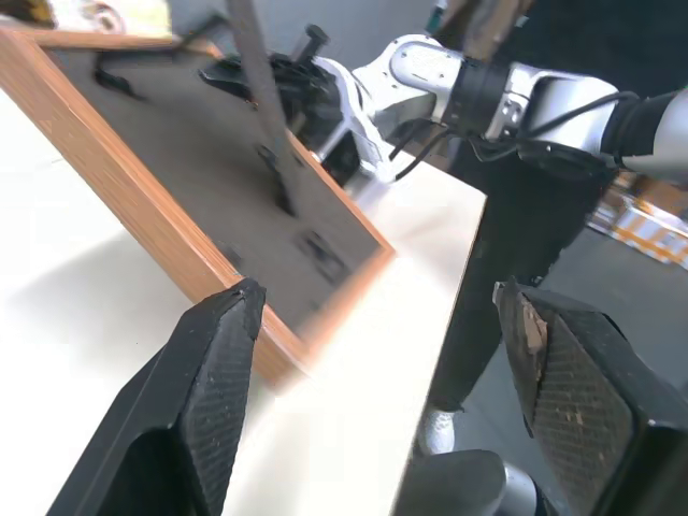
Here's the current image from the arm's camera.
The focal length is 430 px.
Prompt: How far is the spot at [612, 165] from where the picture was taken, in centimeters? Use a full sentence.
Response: Measured from the camera, the spot at [612, 165] is 34 centimetres away.

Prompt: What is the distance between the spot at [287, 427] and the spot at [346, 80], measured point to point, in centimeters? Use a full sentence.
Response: The spot at [287, 427] and the spot at [346, 80] sit about 24 centimetres from each other.

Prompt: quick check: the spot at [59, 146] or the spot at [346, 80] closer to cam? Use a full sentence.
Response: Of the spot at [59, 146] and the spot at [346, 80], the one in front from the camera's view is the spot at [59, 146].

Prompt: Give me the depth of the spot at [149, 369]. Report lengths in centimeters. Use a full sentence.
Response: Looking through the camera, the spot at [149, 369] is about 7 centimetres away.

